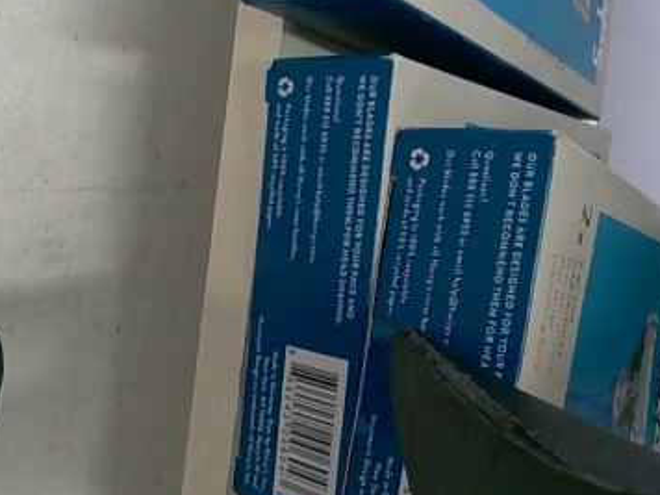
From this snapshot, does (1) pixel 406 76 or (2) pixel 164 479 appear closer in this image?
(1) pixel 406 76

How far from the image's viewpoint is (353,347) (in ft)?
0.539

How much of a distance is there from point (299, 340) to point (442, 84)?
6.9 cm

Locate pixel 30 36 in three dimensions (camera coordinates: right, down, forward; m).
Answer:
(-0.081, -0.057, 0.188)

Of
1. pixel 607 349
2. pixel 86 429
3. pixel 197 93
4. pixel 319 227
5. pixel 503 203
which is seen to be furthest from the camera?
pixel 197 93

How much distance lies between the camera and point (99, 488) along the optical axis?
231 millimetres

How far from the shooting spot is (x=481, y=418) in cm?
10.2

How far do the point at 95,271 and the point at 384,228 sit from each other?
0.102m

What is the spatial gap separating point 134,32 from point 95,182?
0.159 feet

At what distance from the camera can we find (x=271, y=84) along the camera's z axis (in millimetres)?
175

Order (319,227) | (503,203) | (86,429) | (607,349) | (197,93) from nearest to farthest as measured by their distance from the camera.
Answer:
(503,203)
(319,227)
(607,349)
(86,429)
(197,93)

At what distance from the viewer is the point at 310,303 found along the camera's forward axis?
0.560 feet

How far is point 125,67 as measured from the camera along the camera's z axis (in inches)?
8.59

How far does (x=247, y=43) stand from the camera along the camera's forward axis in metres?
0.184

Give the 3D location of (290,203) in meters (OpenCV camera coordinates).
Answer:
(-0.010, -0.010, 0.173)

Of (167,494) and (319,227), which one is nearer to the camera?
(319,227)

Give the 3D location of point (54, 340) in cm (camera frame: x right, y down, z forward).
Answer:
(-8.2, 2.8, 20.8)

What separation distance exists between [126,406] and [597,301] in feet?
0.483

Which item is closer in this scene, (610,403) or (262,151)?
(262,151)

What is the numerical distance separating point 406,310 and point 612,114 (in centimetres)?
67.7

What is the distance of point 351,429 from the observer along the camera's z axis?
16.5 cm

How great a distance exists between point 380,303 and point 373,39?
7.0 cm

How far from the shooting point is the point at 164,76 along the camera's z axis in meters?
0.233
